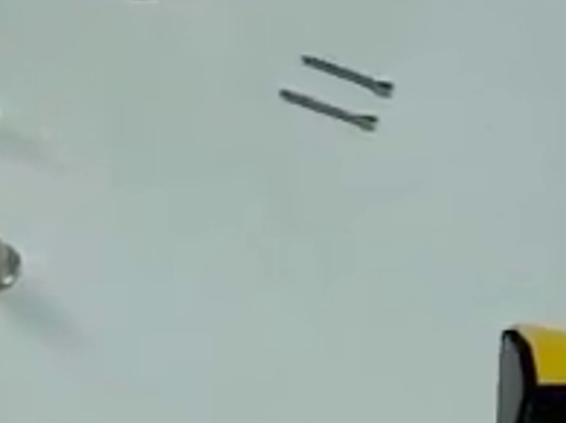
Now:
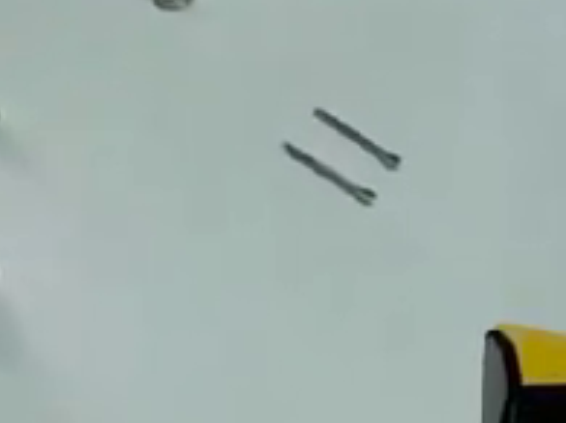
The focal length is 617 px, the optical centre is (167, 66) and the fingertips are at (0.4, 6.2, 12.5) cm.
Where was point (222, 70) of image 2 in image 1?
[205, 40]
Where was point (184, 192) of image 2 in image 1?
[191, 150]
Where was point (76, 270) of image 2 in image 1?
[99, 240]
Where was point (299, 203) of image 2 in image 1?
[299, 142]
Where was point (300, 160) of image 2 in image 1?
[296, 102]
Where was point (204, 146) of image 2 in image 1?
[202, 106]
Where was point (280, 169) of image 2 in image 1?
[277, 113]
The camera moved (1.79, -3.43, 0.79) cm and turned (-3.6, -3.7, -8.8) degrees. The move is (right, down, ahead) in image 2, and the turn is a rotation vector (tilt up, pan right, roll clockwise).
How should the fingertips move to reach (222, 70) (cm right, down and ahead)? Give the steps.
In image 1: (205, 40)
Lens distortion: small
With the camera's turn undone = (205, 40) rotated by (3.6, 3.7, 8.8) degrees = (252, 10)
Parallax in y = 10 - 70 = -60 px
Pixels from centre = 10 - 66 = -56 px
Depth = (focal length * move down - pixels from centre * move ahead) / parallax = (617 * (-3.43) - (-56) * 0.79) / (-60) = (-2116.31 - (-44.24)) / (-60) = -2072.07 / (-60) = 34.5 cm
Right of the camera = (x - centre x) * depth / focal length = (222 - 167) * 34.5 / 617 = 3.1 cm
Down from the camera = (y - centre y) * depth / focal length = (70 - 66) * 34.5 / 617 = 0.2 cm
Offset = (right, down, depth) - fingertips = (3.1, 0.2, 34.5) - (0.4, 6.2, 12.5) = (2.7, -6.0, 22.0) cm
If I closed now, would that point be between the fingertips? no
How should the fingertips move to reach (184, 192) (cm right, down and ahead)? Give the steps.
In image 1: (191, 150)
Lens distortion: small
With the camera's turn undone = (191, 150) rotated by (3.6, 3.7, 8.8) degrees = (220, 117)
Parallax in y = 117 - 192 = -75 px
Pixels from centre = 117 - 66 = 51 px
Depth = (focal length * move down - pixels from centre * move ahead) / parallax = (617 * (-3.43) - 51 * 0.79) / (-75) = (-2116.31 - 40.29) / (-75) = -2156.6 / (-75) = 28.8 cm
Right of the camera = (x - centre x) * depth / focal length = (184 - 167) * 28.8 / 617 = 0.8 cm
Down from the camera = (y - centre y) * depth / focal length = (192 - 66) * 28.8 / 617 = 5.9 cm
Offset = (right, down, depth) - fingertips = (0.8, 5.9, 28.8) - (0.4, 6.2, 12.5) = (0.4, -0.3, 16.3) cm
If I closed now, would that point be between the fingertips? no
